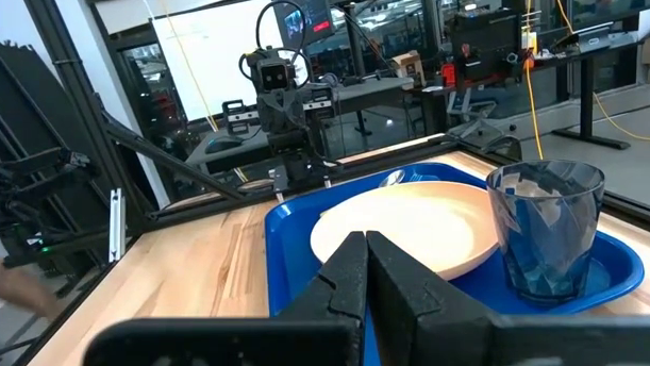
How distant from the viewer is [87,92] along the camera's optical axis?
0.647m

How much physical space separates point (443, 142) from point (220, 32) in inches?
103.15

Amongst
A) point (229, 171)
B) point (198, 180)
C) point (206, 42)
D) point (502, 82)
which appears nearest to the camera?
point (198, 180)

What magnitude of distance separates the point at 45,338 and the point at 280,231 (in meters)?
0.335

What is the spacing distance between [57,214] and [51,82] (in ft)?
3.577

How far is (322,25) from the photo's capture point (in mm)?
1073

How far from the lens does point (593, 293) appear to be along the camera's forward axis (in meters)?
0.300

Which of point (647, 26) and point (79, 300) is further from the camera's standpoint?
point (647, 26)

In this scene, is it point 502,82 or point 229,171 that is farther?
point 502,82

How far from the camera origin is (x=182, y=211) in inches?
30.83

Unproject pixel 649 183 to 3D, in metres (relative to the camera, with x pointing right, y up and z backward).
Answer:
(1.955, -0.004, -1.997)

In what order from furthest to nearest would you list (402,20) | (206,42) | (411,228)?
(402,20) → (206,42) → (411,228)

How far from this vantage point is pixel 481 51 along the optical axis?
6.999 feet

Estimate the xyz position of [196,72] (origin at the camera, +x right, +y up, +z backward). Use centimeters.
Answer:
(-107.4, 92.0, -290.6)

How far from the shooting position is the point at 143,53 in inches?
126.12

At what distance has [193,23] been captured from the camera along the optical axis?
2815 millimetres

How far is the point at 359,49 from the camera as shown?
151.6cm

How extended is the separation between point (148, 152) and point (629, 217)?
2.536 ft

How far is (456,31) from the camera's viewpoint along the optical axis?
6.835 feet

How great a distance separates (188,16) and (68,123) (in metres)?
1.263

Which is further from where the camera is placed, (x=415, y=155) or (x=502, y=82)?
(x=502, y=82)

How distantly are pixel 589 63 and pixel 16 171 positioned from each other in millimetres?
3501

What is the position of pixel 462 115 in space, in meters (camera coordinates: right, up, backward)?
(1.385, 0.681, -3.432)
